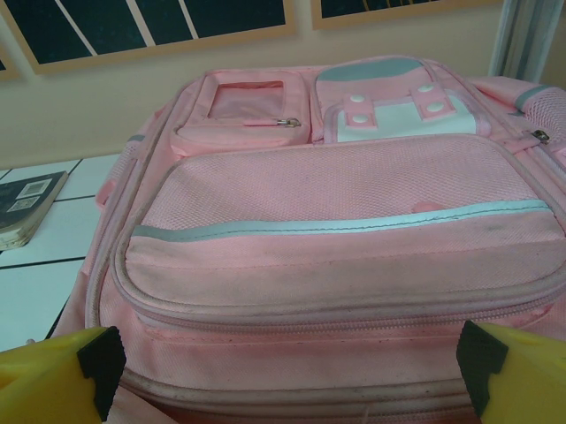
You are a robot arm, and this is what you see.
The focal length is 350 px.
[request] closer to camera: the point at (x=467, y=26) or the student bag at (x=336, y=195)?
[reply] the student bag at (x=336, y=195)
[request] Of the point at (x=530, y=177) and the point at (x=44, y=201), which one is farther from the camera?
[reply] the point at (x=44, y=201)
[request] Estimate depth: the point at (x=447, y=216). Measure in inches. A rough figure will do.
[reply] 7 in
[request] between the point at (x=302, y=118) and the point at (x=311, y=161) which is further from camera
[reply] the point at (x=302, y=118)
